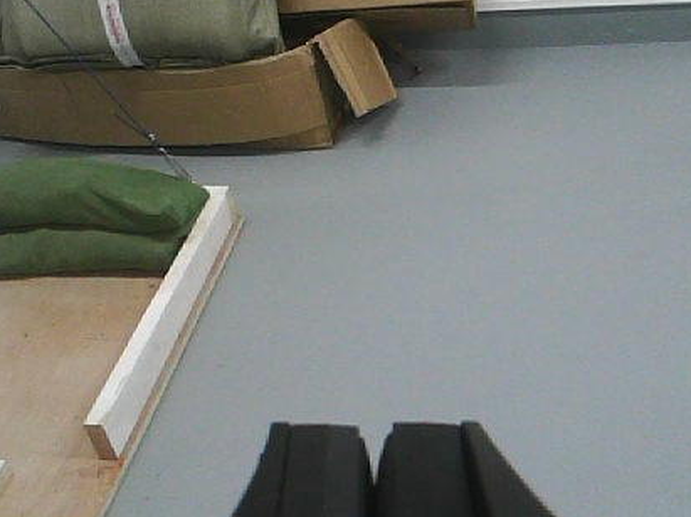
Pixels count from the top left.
The range from the camera to point [268, 34] is 1.88 metres.
The estimated depth of point [152, 459] from the camera is 1.31 metres.
The straight-line distance between point [614, 239] and point [394, 51] is 1.00 metres.
The z-distance from the camera to point [518, 123] is 2.03 metres.
Measured from the camera, point [66, 398] is 1.43 metres away.
